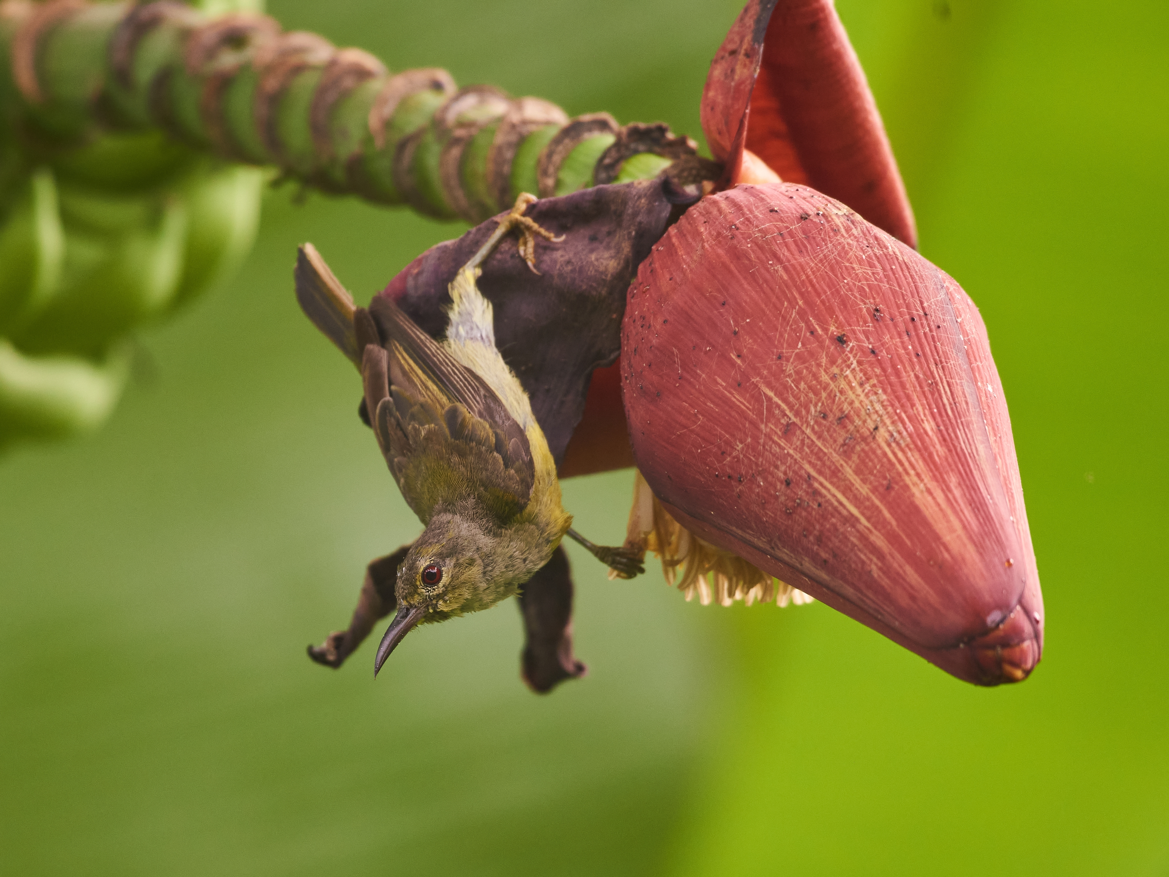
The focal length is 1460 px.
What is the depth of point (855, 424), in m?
0.28
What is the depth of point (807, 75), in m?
0.37
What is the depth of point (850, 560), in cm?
28.2
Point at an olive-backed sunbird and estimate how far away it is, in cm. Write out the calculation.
Pixel: (447, 452)
Endpoints: (458, 271), (470, 609)
Size in pixels = √((470 − 458)² + (609 − 271)²) = 338 px
Actual size ≈ 7.8 cm
Distance = focal length × actual size ÷ size in pixels = 1460 × 7.8 ÷ 338 = 33.7 cm
